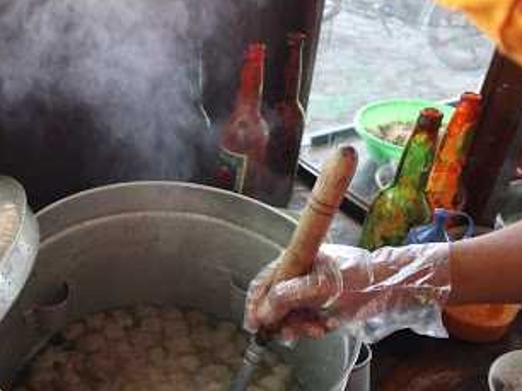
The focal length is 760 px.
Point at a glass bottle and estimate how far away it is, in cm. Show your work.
Pixel: (285, 130)
Opposite edges: (277, 205), (299, 33)
Size in pixels = √((299 − 277)² + (205 − 33)²) = 173 px
Physical size ≈ 26.9 cm
Distance from the camera = focal length × physical size ÷ size in pixels = 760 × 26.9 ÷ 173 = 118.2 cm
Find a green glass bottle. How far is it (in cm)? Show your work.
Pixel: (405, 188)
Opposite edges: (376, 248), (437, 110)
Size in pixels = √((437 − 376)² + (248 − 110)²) = 151 px
Physical size ≈ 20.2 cm
Distance from the camera = focal length × physical size ÷ size in pixels = 760 × 20.2 ÷ 151 = 101.7 cm
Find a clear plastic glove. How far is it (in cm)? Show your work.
Pixel: (357, 292)
Opposite edges: (246, 308), (451, 280)
Size in pixels = √((451 − 246)² + (308 − 280)²) = 207 px
Physical size ≈ 21.3 cm
Distance from the camera = focal length × physical size ÷ size in pixels = 760 × 21.3 ÷ 207 = 78.2 cm
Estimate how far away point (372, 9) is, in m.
1.62
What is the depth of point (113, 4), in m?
1.02
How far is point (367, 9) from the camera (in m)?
1.61
